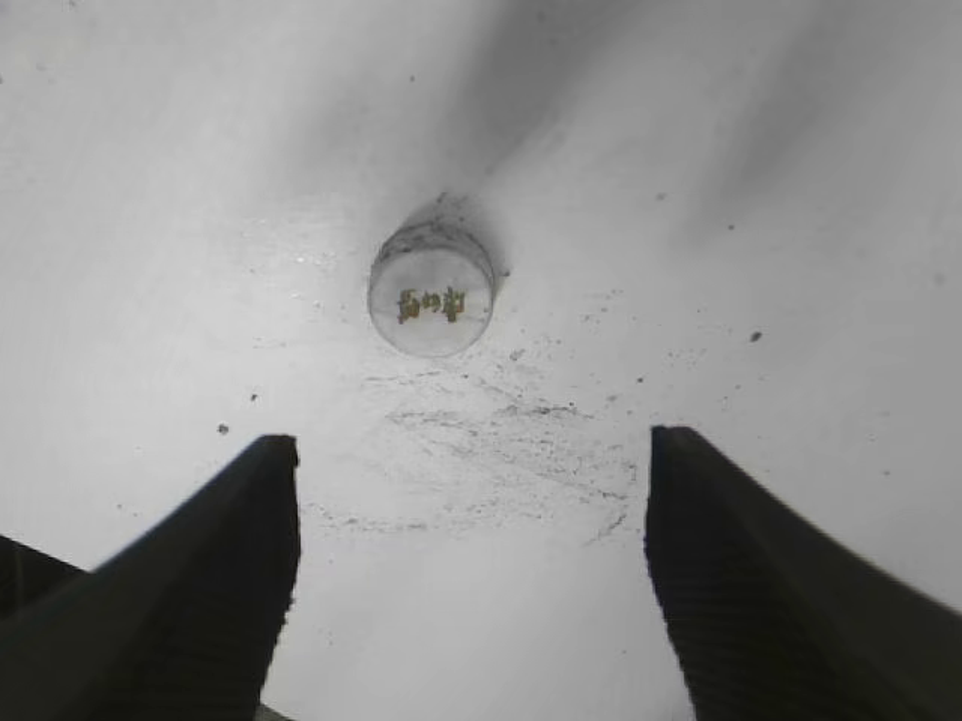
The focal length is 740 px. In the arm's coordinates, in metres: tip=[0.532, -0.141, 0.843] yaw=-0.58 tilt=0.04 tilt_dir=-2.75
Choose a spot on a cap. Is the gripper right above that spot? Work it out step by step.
Cap: pixel (432, 292)
Going straight down, the gripper lands at: (478, 335)
Gap right in the image ≈ -0.011 m
Gap up in the image ≈ 0.011 m
Image right, in the arm's axes = (cos(yaw), sin(yaw)) = (cos(-0.58), sin(-0.58)) = (0.836, -0.548)
Image up, in the arm's axes = (-sin(yaw), cos(yaw)) = (0.548, 0.836)
Move = gap right * image right + gap up * image up = -0.011 * (0.836, -0.548) + 0.011 * (0.548, 0.836) = (-0.003, 0.015) m
Goal = tip + move = (0.532, -0.141) + (-0.003, 0.015) = (0.529, -0.126) m
Length of the move = sqrt((-0.003)^2 + 0.015^2) = 0.015 m
Lined up (within 0.02 m)? 0.015 < 0.02, so yes
